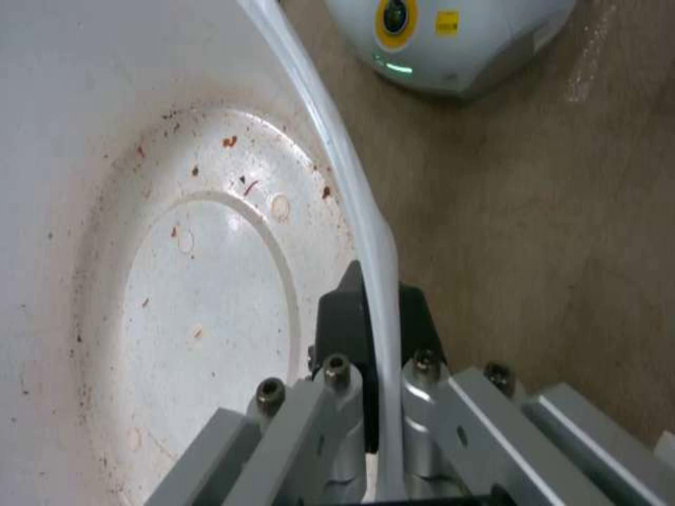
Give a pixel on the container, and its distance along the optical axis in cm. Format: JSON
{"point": [176, 266], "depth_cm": 18.8}
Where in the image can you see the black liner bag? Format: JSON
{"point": null}
